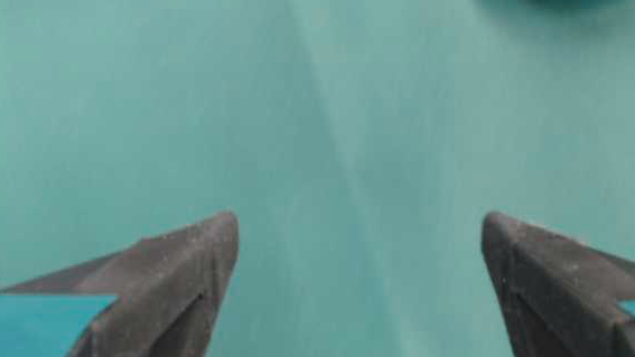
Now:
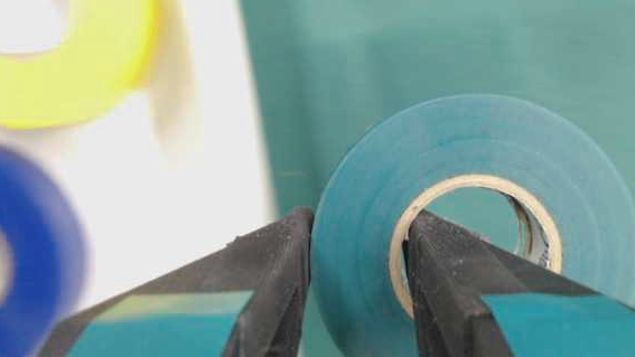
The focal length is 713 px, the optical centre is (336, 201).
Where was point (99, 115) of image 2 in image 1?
out of view
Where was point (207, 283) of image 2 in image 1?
on the gripper
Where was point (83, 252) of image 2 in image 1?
out of view
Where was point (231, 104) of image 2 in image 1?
out of view
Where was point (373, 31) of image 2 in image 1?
out of view
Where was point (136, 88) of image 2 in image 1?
out of view
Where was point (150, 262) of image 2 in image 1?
out of view
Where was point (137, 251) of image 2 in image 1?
out of view
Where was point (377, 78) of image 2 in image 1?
out of view
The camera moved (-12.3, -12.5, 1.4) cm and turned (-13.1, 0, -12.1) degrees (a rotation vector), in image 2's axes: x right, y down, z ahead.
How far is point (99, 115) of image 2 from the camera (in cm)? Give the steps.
In image 1: out of view, so can't triangulate
Estimated depth ≈ 22.3 cm
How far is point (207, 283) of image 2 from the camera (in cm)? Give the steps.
In image 1: it moves with the camera, so can't triangulate
Estimated depth ≈ 9.8 cm
